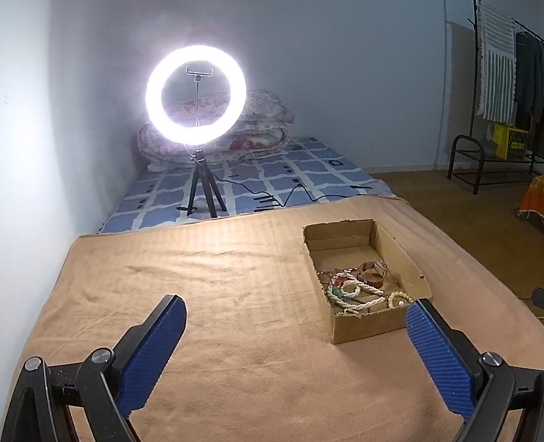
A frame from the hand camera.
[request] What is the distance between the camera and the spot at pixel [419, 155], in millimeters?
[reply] About 2021 mm
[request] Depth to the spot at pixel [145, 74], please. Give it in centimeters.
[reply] About 132.0 cm
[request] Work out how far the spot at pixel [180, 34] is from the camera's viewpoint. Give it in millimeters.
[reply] About 1351 mm
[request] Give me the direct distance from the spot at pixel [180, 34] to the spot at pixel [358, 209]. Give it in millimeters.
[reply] About 1498 mm
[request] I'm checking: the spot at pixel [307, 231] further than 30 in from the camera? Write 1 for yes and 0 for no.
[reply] 0
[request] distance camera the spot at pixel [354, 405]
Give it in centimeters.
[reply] About 28.3 cm
